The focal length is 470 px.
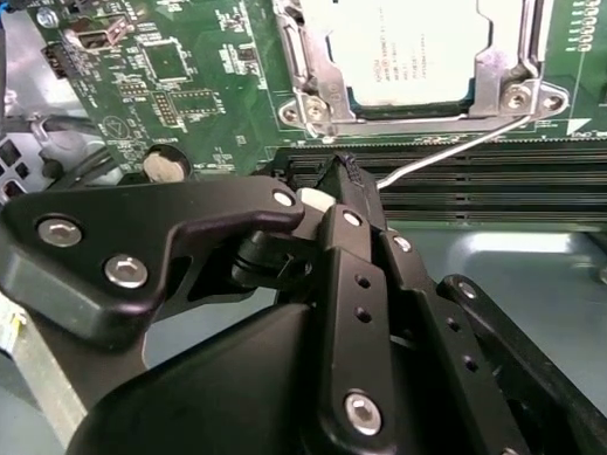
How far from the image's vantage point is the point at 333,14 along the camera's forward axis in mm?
144

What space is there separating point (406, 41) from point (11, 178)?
215 millimetres

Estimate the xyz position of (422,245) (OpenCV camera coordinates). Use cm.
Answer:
(5.4, 0.8, 20.8)

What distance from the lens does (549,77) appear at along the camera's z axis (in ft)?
0.49

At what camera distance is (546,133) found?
0.17m

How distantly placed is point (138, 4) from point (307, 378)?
152mm

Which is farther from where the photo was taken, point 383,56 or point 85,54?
point 85,54

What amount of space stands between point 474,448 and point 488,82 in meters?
0.12

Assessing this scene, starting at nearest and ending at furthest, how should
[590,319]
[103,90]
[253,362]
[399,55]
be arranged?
[253,362] < [399,55] < [590,319] < [103,90]

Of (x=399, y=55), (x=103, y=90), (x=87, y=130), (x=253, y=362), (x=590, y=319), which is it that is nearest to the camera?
(x=253, y=362)

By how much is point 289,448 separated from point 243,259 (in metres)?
0.06

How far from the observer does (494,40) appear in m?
0.14

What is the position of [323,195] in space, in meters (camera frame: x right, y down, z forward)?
(0.006, -0.009, 0.135)

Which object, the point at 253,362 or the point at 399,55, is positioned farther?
the point at 399,55

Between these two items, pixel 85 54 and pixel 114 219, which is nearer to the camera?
pixel 114 219

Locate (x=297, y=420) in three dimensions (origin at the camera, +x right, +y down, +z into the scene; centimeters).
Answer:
(-0.1, 2.8, 6.9)

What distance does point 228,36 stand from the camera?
0.17m

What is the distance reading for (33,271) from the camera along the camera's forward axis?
0.224 ft

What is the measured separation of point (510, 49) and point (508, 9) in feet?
0.04

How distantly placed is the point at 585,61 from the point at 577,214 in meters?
0.07

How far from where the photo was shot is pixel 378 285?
0.10m

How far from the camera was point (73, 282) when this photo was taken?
68mm

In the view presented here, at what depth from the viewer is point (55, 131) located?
0.25 metres
